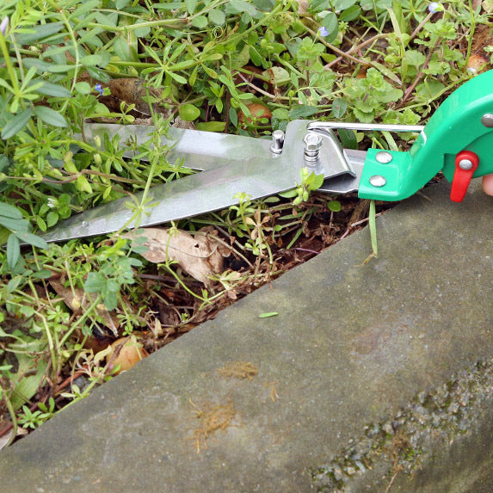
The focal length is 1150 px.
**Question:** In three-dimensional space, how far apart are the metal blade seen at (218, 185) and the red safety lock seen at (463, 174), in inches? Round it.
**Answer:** 5 inches

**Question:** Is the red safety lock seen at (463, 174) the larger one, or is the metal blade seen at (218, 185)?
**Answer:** The metal blade

